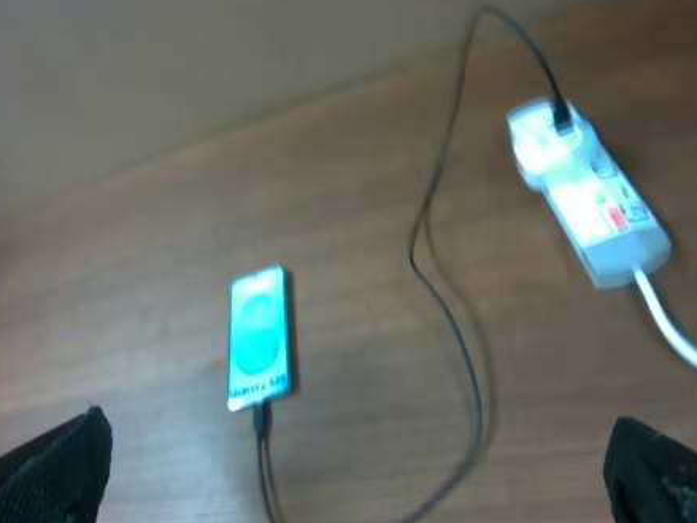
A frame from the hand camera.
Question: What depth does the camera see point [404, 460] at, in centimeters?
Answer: ~41.5 centimeters

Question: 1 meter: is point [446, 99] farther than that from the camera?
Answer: nope

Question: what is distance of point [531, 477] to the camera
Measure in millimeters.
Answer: ~372 millimeters

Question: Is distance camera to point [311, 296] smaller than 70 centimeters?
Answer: yep

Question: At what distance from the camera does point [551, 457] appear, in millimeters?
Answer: ~374 millimeters

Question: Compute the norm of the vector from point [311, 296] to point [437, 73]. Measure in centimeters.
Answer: ~34.1 centimeters

